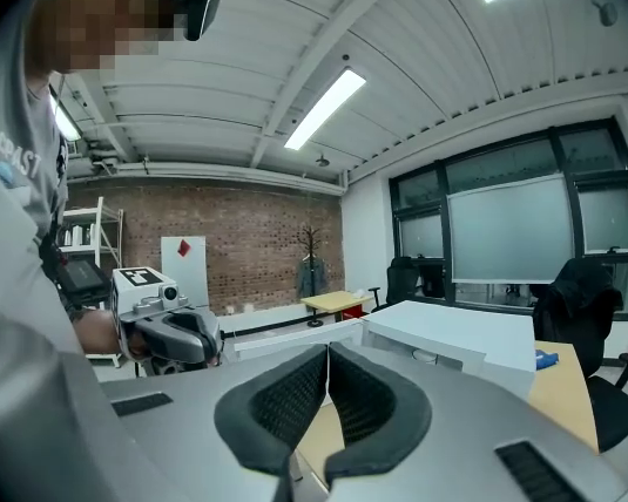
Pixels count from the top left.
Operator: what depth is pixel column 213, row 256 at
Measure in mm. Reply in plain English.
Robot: Measured from the camera, pixel column 213, row 256 is 2616 mm away.
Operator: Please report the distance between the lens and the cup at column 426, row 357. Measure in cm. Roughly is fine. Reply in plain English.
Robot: The z-distance from the camera to the cup at column 426, row 357 is 42 cm.
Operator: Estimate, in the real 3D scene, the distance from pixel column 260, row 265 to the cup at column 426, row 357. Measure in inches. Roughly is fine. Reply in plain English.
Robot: The distance separating pixel column 260, row 265 and the cup at column 426, row 357 is roughly 112 in.
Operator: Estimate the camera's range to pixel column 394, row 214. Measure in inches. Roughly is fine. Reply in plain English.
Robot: The depth of pixel column 394, row 214 is 119 in.
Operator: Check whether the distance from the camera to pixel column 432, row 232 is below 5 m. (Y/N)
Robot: Y.
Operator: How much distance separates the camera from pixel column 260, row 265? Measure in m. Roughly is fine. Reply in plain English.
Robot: The camera sees pixel column 260, row 265 at a depth of 2.98 m.
